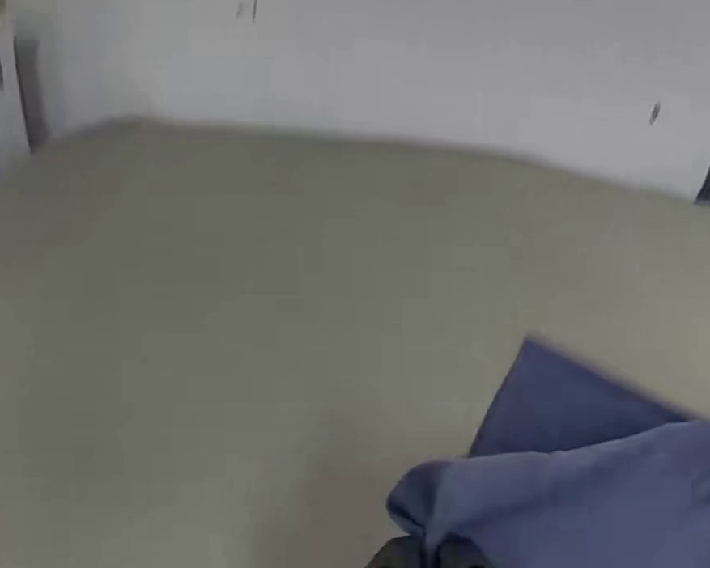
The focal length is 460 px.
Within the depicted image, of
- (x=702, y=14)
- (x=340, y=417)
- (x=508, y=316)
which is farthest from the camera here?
(x=702, y=14)

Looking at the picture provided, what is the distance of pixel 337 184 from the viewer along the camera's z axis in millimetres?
787

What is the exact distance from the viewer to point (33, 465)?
326 millimetres

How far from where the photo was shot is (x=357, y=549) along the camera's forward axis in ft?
0.96

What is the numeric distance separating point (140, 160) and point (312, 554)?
82.7cm

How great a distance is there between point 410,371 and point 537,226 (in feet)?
1.36

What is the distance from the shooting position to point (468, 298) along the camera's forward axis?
0.54 metres

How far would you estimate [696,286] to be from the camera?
61.5cm

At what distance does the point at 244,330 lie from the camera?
18.70 inches

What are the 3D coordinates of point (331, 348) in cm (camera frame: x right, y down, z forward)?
(-2.4, 6.4, 46.1)

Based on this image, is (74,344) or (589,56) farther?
(589,56)

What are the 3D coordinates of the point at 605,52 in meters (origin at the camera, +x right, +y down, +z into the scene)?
(0.535, -0.551, 0.862)

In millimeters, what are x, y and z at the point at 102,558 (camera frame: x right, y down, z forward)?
(-199, 192, 272)

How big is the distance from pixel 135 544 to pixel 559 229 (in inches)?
28.81

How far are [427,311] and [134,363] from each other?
31.9 cm

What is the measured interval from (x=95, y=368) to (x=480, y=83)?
924mm

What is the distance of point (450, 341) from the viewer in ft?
1.56

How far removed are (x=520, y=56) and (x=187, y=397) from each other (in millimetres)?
941

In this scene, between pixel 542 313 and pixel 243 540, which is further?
pixel 542 313

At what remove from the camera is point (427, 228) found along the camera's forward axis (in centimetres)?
67.5

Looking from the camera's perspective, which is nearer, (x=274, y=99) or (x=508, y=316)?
(x=508, y=316)

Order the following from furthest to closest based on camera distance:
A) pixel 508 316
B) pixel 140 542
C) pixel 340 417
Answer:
1. pixel 508 316
2. pixel 340 417
3. pixel 140 542

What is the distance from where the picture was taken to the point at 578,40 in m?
0.86
